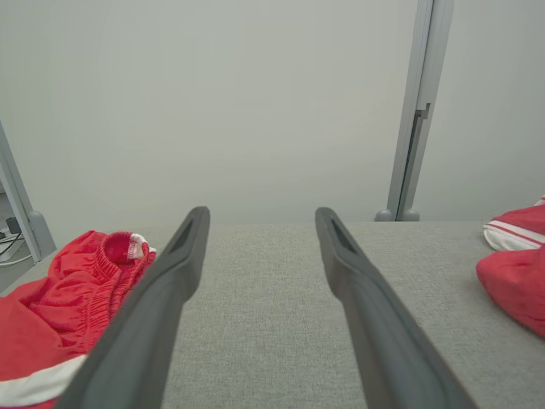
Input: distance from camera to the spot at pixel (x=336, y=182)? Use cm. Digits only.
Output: 69.2
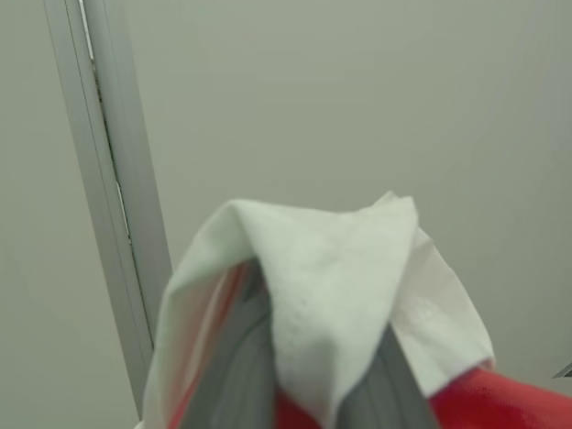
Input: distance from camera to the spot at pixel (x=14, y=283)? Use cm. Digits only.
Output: 42.9
